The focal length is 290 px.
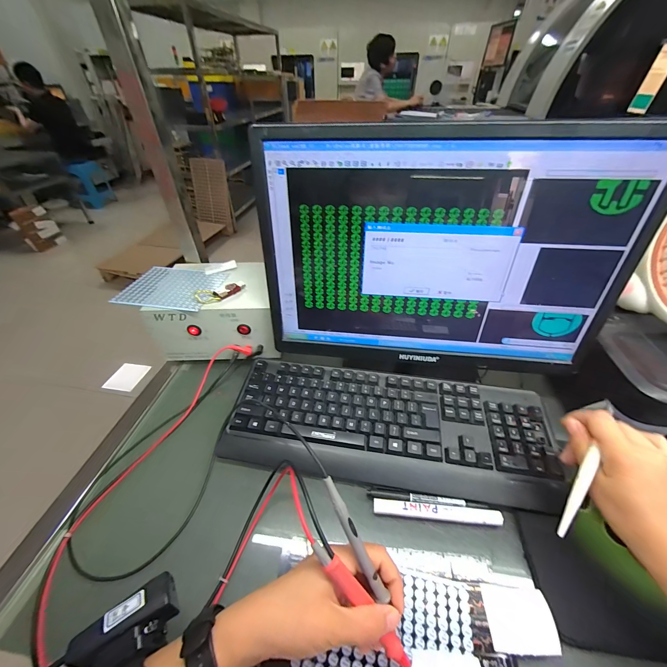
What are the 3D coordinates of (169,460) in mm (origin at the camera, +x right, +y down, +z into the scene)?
(-225, 175, 404)

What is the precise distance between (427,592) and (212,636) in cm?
19.3

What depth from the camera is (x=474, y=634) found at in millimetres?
263

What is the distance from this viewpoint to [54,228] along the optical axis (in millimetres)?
2065

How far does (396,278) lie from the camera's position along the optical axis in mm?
382

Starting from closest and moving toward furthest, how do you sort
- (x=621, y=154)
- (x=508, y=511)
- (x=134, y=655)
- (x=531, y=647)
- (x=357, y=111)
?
1. (x=134, y=655)
2. (x=531, y=647)
3. (x=621, y=154)
4. (x=508, y=511)
5. (x=357, y=111)

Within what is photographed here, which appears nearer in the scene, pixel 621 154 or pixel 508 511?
pixel 621 154

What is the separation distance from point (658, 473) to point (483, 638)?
0.691 ft

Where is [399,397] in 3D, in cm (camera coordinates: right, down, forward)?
(9.5, 9.2, 42.3)

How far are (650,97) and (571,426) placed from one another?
7.268ft

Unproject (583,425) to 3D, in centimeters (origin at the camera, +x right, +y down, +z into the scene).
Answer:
(25.5, 9.3, 30.0)

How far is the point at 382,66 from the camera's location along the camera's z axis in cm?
210.1

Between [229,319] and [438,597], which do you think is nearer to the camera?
[438,597]

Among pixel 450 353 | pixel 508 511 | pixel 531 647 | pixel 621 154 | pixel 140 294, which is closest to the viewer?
pixel 531 647

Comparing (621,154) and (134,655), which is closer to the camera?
(134,655)

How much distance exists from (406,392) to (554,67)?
2.369 metres

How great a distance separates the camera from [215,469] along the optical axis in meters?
0.380

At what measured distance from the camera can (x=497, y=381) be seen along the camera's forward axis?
0.490 m

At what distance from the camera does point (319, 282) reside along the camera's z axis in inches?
15.82

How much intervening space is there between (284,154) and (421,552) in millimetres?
456

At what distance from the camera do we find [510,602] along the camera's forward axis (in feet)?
0.911

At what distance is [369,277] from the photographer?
38.6cm

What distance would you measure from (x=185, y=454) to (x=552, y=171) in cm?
56.0
